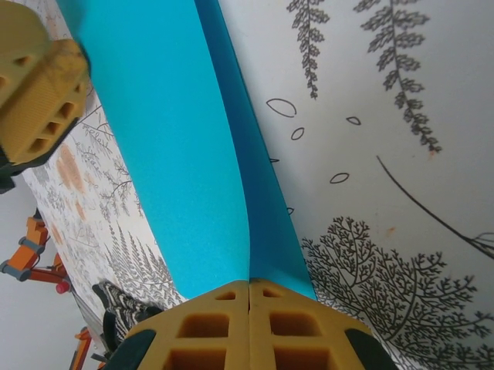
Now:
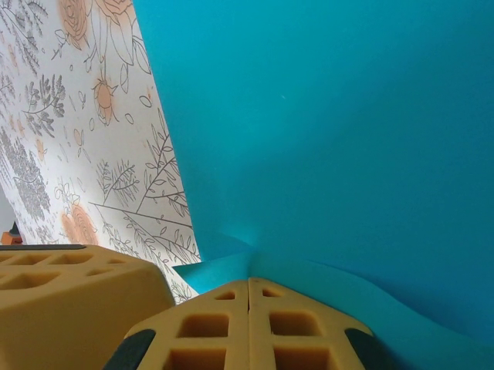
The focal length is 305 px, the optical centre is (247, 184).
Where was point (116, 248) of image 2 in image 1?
[85, 162]
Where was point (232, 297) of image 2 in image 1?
on the gripper
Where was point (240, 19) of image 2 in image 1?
out of view
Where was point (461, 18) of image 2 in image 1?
out of view
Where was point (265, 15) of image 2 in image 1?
out of view
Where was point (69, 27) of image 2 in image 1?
out of view
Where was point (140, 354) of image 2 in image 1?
on the gripper
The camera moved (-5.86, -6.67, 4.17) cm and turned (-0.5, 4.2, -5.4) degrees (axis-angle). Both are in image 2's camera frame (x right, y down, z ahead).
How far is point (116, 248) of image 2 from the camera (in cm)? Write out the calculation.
Same point in image 1: (85, 162)
Lens distortion: small
Corrected for the turn = (85, 162) rotated by (0.5, -4.2, 5.4) degrees = (58, 141)
Parallax in y = 141 − 248 = -107 px
Pixels from centre = 141 − 184 = -43 px
Depth = (focal length × move down − pixels from centre × move ahead) / parallax = (305 × (-6.67) − (-43) × 4.17) / (-107) = (-2034.35 − (-179.31)) / (-107) = -1855.04 / (-107) = 17.3 cm
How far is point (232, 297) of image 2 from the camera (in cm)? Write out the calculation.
Same point in image 1: it moves with the camera, so can't triangulate
Depth by eye ≈ 8.1 cm
